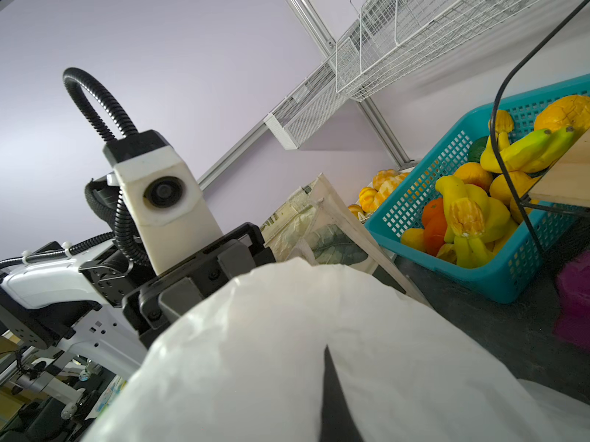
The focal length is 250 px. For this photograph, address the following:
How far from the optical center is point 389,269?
31.4 cm

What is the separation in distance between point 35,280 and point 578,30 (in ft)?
2.540

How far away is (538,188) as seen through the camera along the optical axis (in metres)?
0.192

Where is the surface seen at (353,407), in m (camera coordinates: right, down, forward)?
(0.016, 0.046, 0.066)

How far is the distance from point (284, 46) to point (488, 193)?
2.111 feet

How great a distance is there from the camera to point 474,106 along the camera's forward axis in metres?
0.496

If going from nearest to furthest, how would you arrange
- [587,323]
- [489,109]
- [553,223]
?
[587,323], [553,223], [489,109]

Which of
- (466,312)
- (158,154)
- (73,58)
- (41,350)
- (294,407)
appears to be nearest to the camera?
(294,407)

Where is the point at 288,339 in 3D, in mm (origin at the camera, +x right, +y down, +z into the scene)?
(-1, 33, 76)

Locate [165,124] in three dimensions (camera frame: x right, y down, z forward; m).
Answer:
(-0.349, -0.246, 0.687)

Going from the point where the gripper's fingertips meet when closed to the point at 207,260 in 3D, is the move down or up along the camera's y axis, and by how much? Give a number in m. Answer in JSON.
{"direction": "up", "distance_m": 0.024}

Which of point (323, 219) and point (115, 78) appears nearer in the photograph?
point (323, 219)

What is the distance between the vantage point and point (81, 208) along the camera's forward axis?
68.1cm

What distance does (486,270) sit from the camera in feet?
0.806

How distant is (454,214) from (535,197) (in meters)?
0.097

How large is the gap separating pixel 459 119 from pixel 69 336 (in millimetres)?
785

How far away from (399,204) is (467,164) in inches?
5.61

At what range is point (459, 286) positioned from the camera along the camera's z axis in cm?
37.0

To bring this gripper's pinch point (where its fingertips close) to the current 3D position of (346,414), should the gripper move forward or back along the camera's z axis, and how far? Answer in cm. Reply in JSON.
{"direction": "back", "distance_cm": 3.4}

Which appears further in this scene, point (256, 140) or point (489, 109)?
point (256, 140)

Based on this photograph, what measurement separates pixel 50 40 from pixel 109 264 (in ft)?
2.241

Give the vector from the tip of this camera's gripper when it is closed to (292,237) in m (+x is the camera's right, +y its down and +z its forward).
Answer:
(-0.007, -0.022, 0.343)

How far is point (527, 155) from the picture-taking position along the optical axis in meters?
0.324

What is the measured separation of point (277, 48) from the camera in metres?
0.712

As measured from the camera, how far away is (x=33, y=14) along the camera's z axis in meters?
0.599

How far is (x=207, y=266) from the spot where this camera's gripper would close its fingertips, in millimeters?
93

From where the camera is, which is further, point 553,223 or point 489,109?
point 489,109
